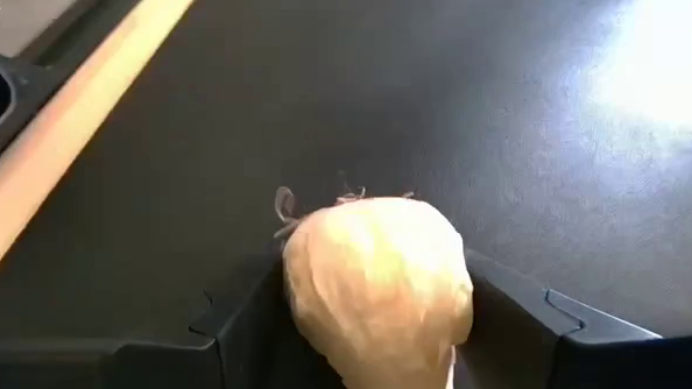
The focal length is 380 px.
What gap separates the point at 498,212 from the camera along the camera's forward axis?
0.136 metres

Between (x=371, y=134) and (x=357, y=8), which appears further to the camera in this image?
(x=357, y=8)

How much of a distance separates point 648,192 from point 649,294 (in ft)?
0.159

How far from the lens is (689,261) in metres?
0.144

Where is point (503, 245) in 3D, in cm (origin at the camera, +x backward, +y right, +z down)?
(-13.0, 5.4, 1.7)

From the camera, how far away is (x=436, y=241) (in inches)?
3.35

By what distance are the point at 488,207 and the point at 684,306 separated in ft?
0.247

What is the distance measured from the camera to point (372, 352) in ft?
0.253

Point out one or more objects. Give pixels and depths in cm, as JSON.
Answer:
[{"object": "white garlic bulb", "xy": [378, 287], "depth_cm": 7.8}]

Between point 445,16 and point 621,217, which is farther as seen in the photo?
point 445,16

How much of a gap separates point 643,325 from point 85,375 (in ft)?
0.509

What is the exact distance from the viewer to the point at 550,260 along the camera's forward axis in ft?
0.428

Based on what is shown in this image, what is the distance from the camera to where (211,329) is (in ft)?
0.196

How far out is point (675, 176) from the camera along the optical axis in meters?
0.166

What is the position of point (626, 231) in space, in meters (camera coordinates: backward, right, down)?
(-0.145, 0.107, 0.014)

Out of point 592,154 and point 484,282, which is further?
point 592,154

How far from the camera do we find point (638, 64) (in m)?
0.209

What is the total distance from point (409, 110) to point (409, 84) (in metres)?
0.016
